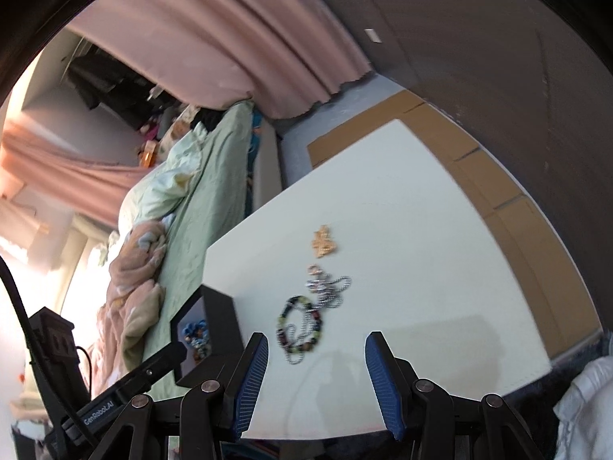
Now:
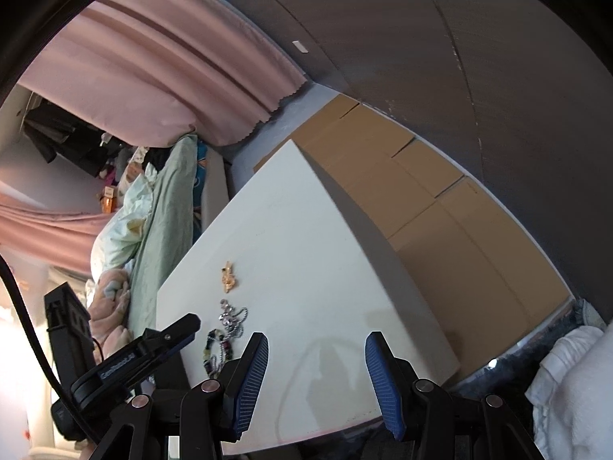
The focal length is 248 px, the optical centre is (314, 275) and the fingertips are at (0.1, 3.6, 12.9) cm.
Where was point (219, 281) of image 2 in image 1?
[307, 245]
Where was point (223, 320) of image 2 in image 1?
[313, 287]
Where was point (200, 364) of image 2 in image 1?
[271, 333]
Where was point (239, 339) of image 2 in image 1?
[334, 310]
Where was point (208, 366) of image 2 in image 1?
[283, 336]
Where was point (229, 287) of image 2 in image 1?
[323, 251]
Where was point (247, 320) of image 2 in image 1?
[348, 290]
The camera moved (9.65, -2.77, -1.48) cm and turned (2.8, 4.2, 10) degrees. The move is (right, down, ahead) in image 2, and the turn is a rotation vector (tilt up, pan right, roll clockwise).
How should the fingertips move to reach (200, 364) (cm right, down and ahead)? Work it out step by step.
Same point in image 1: (271, 333)
Lens distortion: too large to triangulate
Estimated depth ≈ 30.6 cm
Right of the camera ≈ -16.0 cm
Down from the camera ≈ 12.6 cm
Offset = (right, down, depth) - fingertips = (-16.0, 12.6, 30.6) - (0.1, 3.6, 12.9) = (-16.1, 9.0, 17.7) cm
Is that point where the fingertips would close? no
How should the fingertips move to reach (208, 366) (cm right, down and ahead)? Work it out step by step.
Same point in image 1: (283, 336)
Lens distortion: too large to triangulate
Estimated depth ≈ 29.1 cm
Right of the camera ≈ -14.0 cm
Down from the camera ≈ 12.0 cm
Offset = (right, down, depth) - fingertips = (-14.0, 12.0, 29.1) - (0.1, 3.6, 12.9) = (-14.1, 8.4, 16.2) cm
Is that point where the fingertips would close? no
